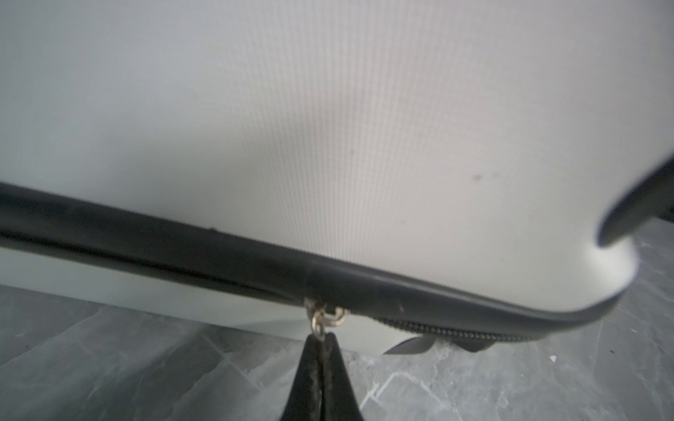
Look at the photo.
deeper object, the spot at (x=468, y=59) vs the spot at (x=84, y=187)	The spot at (x=84, y=187).
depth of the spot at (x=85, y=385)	13.4 centimeters.
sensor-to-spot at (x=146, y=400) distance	13.3 centimeters.
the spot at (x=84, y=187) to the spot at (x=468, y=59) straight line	9.3 centimeters.
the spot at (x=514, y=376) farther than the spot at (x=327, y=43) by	12.8 centimeters.
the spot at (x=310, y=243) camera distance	7.2 centimeters.
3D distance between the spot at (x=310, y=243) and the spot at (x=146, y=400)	14.6 centimeters.
